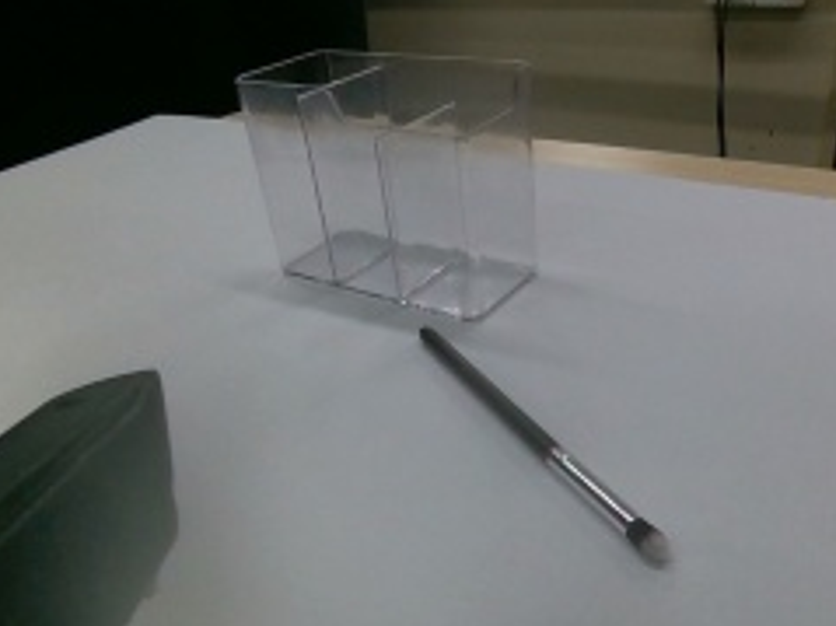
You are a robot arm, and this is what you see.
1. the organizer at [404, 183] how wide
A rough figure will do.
About 13 centimetres, judging by the image.
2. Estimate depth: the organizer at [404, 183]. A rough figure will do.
32 centimetres from the camera.
